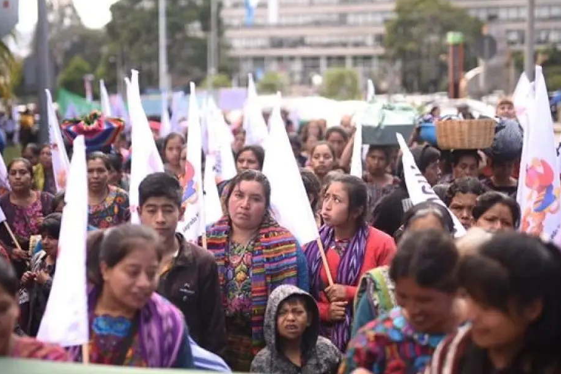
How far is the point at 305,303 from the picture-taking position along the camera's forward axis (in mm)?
5805

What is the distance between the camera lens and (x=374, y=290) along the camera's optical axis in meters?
4.63

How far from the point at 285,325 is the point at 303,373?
0.26 meters

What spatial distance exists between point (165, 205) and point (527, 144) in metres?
2.41

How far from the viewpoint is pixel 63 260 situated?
4110 millimetres

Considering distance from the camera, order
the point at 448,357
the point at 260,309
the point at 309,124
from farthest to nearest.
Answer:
the point at 309,124, the point at 260,309, the point at 448,357

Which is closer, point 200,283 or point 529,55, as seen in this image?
point 200,283

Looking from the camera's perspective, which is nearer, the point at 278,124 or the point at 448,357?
the point at 448,357

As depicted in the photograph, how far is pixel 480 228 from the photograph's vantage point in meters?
5.09

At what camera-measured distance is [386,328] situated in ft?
13.1

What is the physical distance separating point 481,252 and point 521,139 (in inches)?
218

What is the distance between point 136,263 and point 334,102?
2680 cm

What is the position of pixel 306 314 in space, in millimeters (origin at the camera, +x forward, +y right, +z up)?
(5786, 128, -640)

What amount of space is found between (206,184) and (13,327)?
440 centimetres

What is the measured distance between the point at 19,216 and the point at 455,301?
216 inches

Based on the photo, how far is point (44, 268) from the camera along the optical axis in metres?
6.81

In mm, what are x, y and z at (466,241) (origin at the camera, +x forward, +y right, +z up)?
(4091, 660, -193)

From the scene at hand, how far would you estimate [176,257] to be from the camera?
218 inches

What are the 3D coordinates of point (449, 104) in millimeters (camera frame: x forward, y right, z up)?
(25886, 3780, 1846)

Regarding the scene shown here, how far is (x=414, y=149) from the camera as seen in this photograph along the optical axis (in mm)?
9258

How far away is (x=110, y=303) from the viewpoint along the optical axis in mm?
4151

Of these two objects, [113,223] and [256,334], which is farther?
[113,223]

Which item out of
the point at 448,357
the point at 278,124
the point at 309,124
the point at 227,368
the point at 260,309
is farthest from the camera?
the point at 309,124
